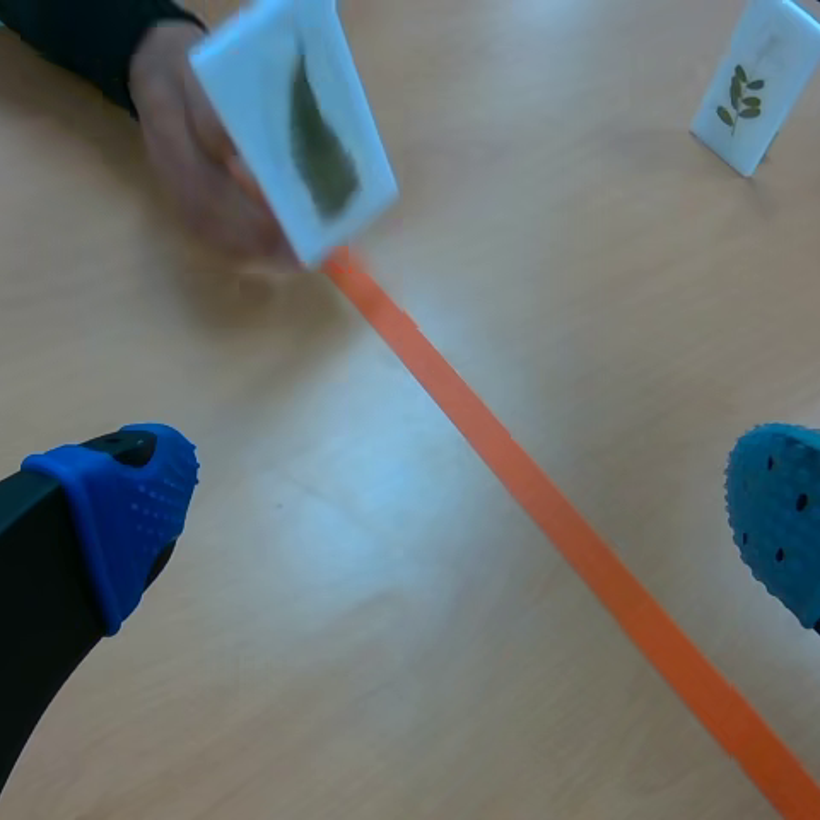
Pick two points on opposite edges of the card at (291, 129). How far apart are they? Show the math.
Actual size ≈ 5.6 cm
Edge pixels: (241, 158), (362, 91)
Size in pixels = √((362 − 241)² + (158 − 91)²) = 138 px
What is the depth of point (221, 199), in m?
0.300
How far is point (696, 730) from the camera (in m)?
0.250
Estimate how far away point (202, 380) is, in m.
0.314
